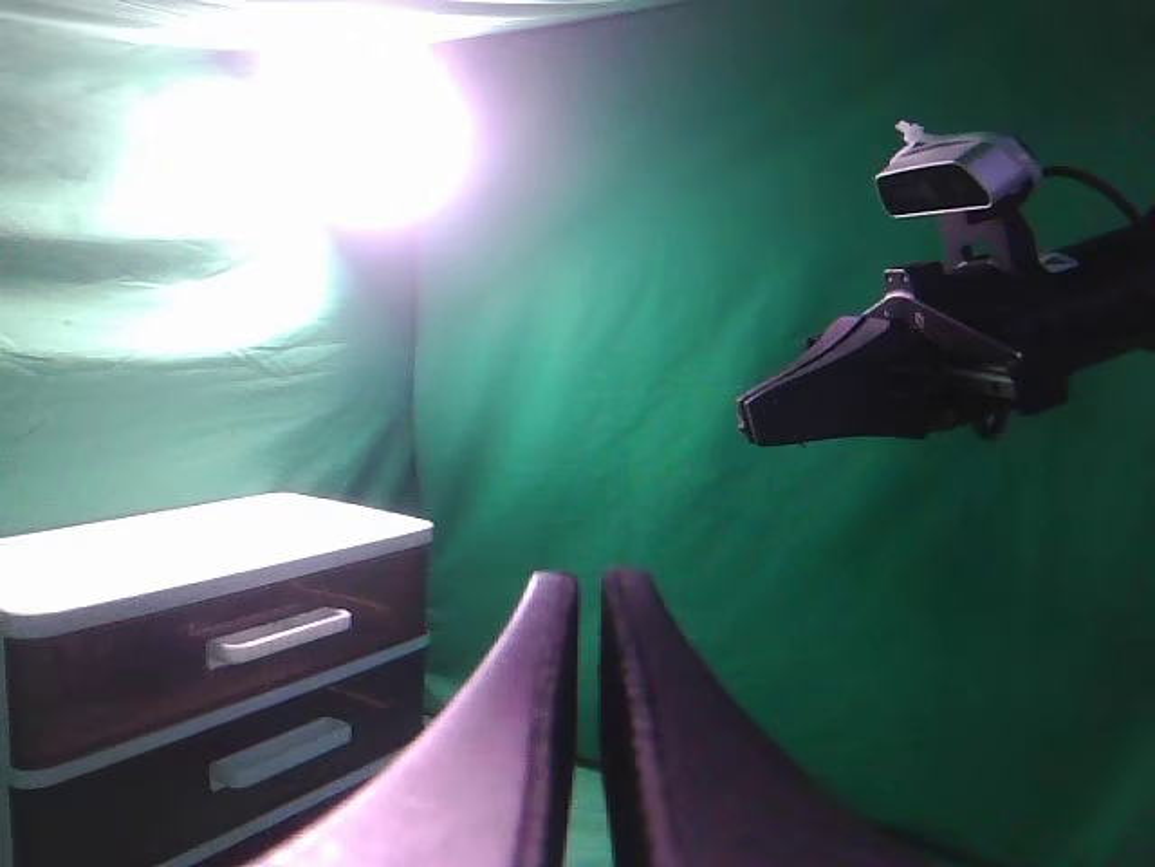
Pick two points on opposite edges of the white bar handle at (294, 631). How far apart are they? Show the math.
Actual size ≈ 10.7 cm
Endpoints: (209, 656), (351, 615)
Size in the image = √((351 − 209)² + (656 − 615)²) = 148 px
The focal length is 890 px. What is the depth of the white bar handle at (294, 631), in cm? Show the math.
Depth = focal length × actual size ÷ size in the image = 890 × 10.7 ÷ 148 = 64.3 cm
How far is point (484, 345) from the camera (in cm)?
97.0
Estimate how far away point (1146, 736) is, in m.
0.67
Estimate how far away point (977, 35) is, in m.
0.68
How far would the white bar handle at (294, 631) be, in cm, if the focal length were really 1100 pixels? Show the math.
Depth = focal length × actual size ÷ size in the image = 1100 × 10.7 ÷ 148 = 79.5 cm
